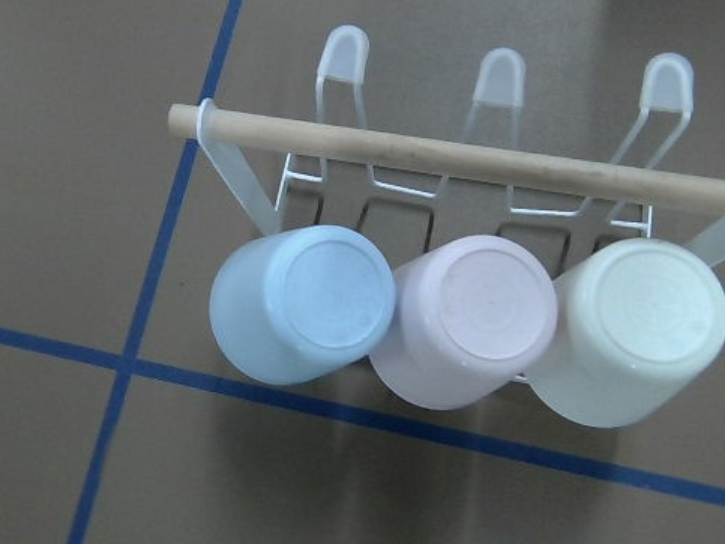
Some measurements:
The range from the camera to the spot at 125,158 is 47.0 centimeters.
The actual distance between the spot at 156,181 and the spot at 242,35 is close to 12.1 centimeters.
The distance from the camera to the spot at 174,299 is 44.3 centimeters.
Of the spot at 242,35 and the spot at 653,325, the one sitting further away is the spot at 242,35.
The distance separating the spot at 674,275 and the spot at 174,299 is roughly 29.8 centimeters.
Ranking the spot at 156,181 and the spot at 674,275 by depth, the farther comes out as the spot at 156,181.
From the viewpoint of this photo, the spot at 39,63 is 49.2 centimeters away.
